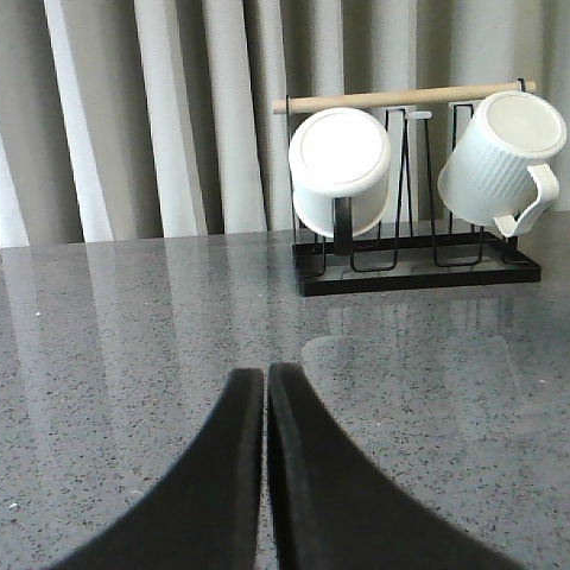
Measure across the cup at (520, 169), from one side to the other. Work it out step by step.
Real size ~ 9.0 cm
Edges: (462, 136), (558, 191)
Apparent size = sqrt((558 - 462)**2 + (191 - 136)**2) = 111 px
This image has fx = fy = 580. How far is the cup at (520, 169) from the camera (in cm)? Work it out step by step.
Distance from the camera = focal length * real size / apparent size = 580 * 9.0 / 111 = 47.0 cm
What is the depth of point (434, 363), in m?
0.408
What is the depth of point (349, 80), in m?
0.728
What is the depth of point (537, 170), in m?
0.467
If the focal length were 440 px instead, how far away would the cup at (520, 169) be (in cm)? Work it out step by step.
Distance from the camera = focal length * real size / apparent size = 440 * 9.0 / 111 = 35.7 cm
